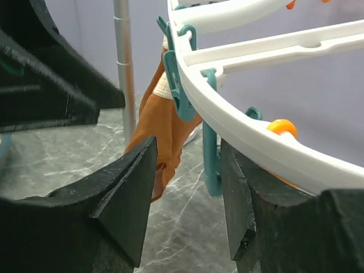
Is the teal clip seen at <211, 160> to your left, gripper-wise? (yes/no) No
